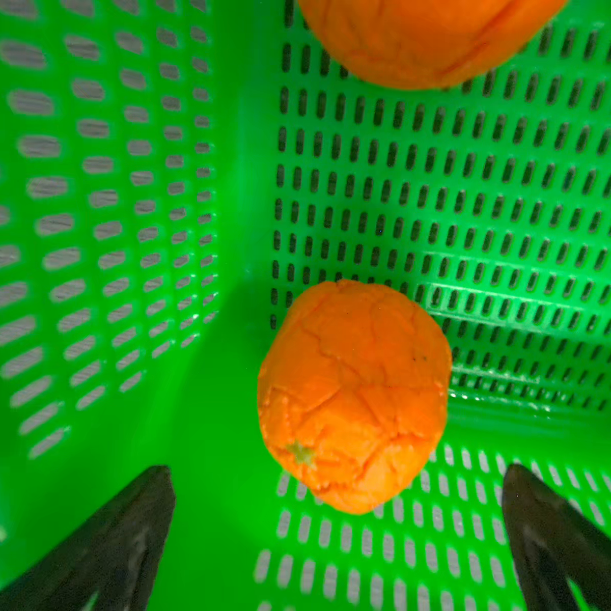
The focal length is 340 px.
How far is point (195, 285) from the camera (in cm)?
11.9
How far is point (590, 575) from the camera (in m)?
0.064
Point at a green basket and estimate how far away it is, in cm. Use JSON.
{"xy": [107, 172], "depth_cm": 8.0}
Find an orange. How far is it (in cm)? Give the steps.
Pixel: (355, 374)
Opposite edges: (269, 351), (440, 437)
Span in the image = sqrt((440 - 269)**2 + (437 - 351)**2) = 191 px
Real span ~ 5.3 cm
Distance from the camera = focal length * real span / span in the image = 340 * 5.3 / 191 = 9.4 cm
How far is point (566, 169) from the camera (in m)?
0.112
